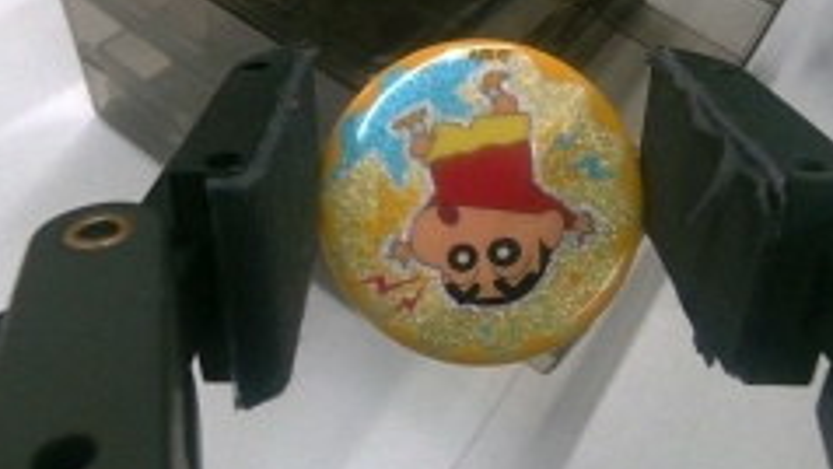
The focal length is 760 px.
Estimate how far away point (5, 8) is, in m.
0.327
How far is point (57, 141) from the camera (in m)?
0.287
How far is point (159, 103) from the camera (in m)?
0.252
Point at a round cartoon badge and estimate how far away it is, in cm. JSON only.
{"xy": [477, 169], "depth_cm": 9.3}
